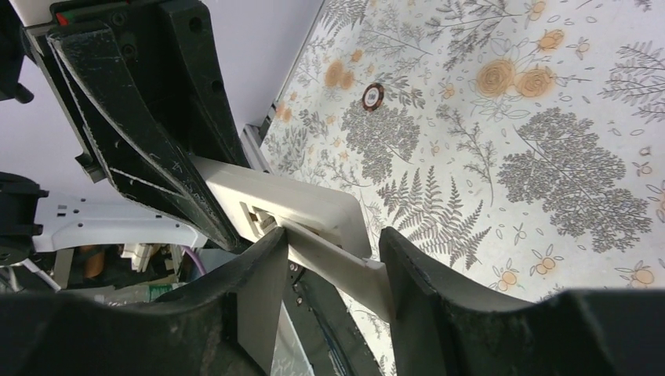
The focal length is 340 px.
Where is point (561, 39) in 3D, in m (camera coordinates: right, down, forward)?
(0.202, -0.136, 0.300)

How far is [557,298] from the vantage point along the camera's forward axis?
0.04 meters

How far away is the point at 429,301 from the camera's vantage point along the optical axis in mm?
72

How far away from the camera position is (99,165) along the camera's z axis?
7.61 inches

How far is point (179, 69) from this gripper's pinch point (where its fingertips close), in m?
0.12

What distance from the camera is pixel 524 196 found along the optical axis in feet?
1.01

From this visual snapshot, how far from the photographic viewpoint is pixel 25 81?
0.55m

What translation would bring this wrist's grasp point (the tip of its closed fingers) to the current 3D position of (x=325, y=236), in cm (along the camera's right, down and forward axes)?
(-0.3, -0.1, -1.9)

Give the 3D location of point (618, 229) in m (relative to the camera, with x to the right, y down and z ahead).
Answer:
(0.214, 0.028, 0.254)

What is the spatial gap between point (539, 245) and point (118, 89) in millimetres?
324

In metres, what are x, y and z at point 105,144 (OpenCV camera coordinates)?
(-0.120, -0.025, 0.175)

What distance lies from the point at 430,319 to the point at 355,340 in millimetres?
411

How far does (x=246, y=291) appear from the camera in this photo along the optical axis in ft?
0.27

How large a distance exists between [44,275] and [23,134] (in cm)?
25.8

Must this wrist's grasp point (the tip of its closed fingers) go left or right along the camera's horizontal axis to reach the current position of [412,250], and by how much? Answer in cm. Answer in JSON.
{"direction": "right", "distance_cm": 2.6}

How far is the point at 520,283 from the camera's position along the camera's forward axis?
302mm

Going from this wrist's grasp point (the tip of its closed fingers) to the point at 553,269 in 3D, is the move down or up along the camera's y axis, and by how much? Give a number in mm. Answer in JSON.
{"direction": "down", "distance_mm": 48}

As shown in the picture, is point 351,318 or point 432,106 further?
point 351,318

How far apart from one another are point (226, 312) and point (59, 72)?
0.519 ft

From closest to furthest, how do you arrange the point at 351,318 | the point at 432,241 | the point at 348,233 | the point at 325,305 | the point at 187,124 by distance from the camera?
the point at 348,233
the point at 187,124
the point at 432,241
the point at 351,318
the point at 325,305

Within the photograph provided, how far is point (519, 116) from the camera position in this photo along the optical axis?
321 mm

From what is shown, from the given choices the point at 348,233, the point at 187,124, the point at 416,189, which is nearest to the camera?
the point at 348,233

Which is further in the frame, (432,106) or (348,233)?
(432,106)

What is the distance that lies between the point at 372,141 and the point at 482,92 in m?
0.16

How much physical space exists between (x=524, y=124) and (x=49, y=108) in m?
0.73

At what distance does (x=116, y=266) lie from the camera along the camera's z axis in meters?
1.50

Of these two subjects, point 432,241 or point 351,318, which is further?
point 351,318
